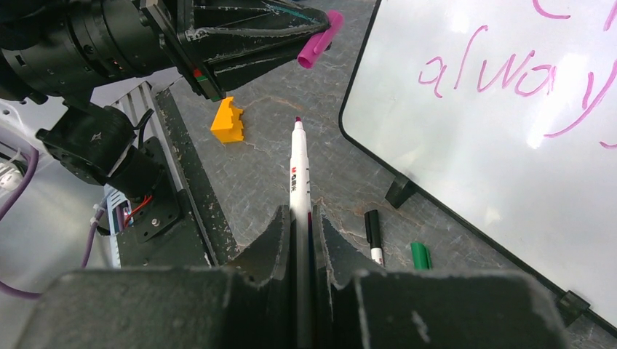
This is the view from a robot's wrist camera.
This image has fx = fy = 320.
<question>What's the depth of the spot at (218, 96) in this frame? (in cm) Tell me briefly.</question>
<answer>Looking through the camera, the spot at (218, 96) is about 22.0 centimeters away.</answer>
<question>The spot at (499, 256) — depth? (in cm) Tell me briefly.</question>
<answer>The distance between the lens and the spot at (499, 256) is 26.6 centimeters.</answer>
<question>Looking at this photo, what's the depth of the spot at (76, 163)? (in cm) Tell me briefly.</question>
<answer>The spot at (76, 163) has a depth from the camera of 35.5 centimeters.</answer>
